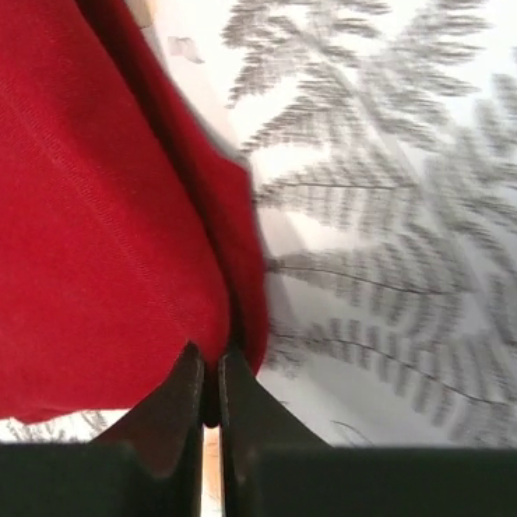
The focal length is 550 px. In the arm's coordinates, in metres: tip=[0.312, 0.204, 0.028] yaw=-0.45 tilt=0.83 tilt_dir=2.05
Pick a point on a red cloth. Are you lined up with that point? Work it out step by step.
Red cloth: pixel (64, 221)
Where the gripper would land if lowered vertically: (248, 327)
Gap right in the picture ≈ -0.063 m
Gap up in the picture ≈ 0.023 m
Picture right, in the arm's axes = (cos(yaw), sin(yaw)) = (cos(-0.45), sin(-0.45)) = (0.900, -0.435)
Picture up, in the arm's axes = (-sin(yaw), cos(yaw)) = (0.435, 0.900)
Move = gap right × picture right + gap up × picture up = -0.063 × (0.900, -0.435) + 0.023 × (0.435, 0.900) = (-0.047, 0.048) m
Goal = tip + move = (0.312, 0.204) + (-0.047, 0.048) = (0.265, 0.252) m
Distance to move = √((-0.047)² + 0.048²) = 0.067 m
Lined up (within 0.02 m)? 0.067 ≥ 0.02, so no
